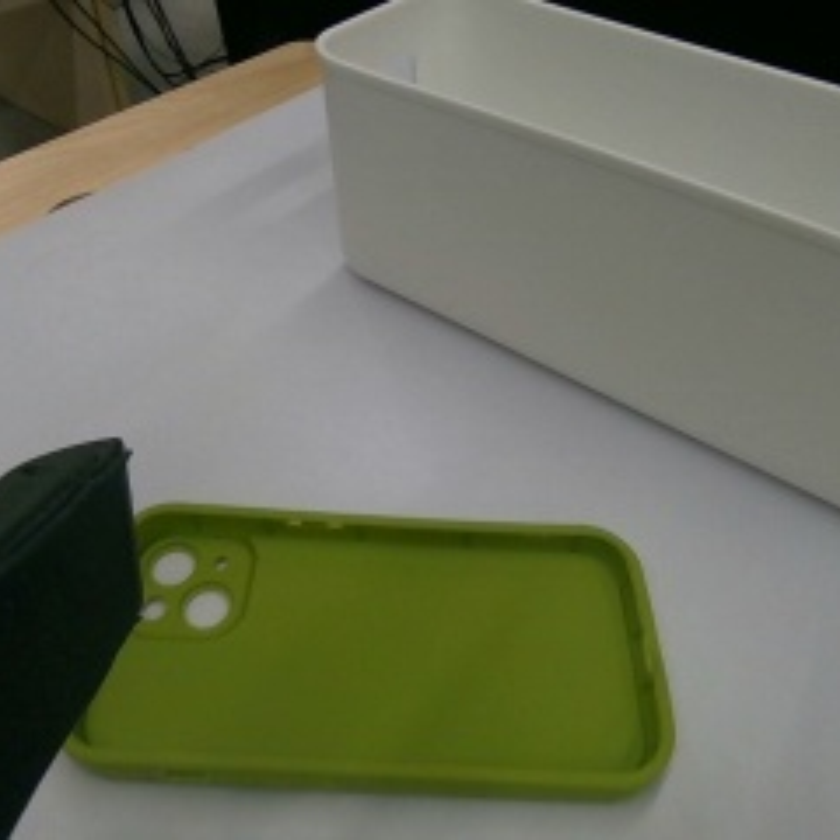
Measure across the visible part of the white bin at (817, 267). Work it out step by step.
Actual size ≈ 12.8 cm
Edges: (686, 431), (785, 74)
Apparent size = √((785 - 686)² + (431 - 74)²) = 370 px
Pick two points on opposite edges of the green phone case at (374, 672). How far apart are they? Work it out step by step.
Actual size ≈ 7.4 cm
Edges: (368, 786), (383, 520)
Apparent size = √((383 - 368)² + (786 - 520)²) = 266 px
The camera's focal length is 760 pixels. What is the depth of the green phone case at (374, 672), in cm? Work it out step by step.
Depth = focal length · actual size / apparent size = 760 · 7.4 / 266 = 21.1 cm
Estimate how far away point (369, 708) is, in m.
0.198
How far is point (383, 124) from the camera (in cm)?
25.6
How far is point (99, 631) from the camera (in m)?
0.079
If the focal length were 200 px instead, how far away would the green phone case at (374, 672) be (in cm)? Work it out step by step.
Depth = focal length · actual size / apparent size = 200 · 7.4 / 266 = 5.6 cm
